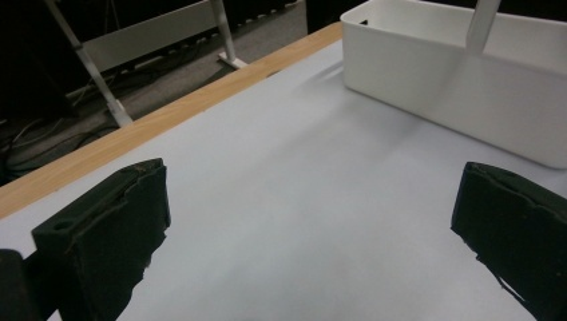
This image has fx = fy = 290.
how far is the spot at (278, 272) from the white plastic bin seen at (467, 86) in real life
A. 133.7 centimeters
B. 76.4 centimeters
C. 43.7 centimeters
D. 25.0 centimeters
D.
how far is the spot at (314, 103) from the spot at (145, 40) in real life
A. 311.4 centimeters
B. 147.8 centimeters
B.
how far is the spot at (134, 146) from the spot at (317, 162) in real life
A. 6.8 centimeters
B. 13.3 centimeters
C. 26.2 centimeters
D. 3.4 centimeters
C.
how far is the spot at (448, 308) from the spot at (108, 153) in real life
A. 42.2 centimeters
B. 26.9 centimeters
A.
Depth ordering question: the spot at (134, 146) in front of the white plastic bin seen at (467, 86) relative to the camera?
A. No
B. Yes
A.
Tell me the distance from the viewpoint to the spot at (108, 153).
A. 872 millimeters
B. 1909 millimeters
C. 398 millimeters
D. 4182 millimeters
C.
